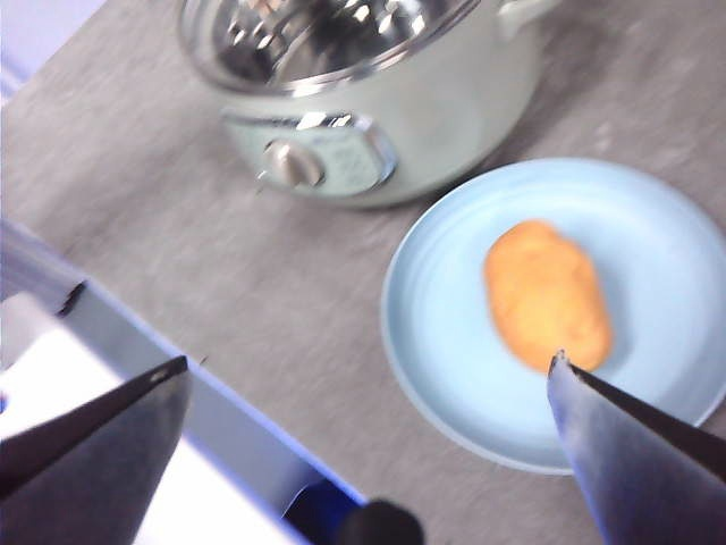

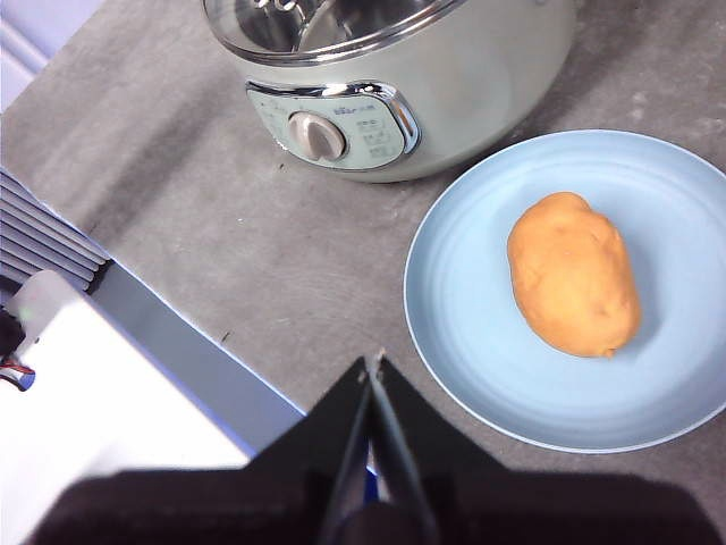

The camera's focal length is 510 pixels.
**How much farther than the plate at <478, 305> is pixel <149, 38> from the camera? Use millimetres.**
309

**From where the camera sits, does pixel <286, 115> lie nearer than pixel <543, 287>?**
no

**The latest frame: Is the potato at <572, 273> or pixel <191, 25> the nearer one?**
potato at <572, 273>

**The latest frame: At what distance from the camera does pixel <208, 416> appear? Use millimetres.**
372

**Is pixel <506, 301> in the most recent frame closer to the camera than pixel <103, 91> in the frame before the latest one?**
yes

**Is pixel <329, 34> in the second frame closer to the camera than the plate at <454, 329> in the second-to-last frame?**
no

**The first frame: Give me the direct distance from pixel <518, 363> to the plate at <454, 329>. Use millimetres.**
46

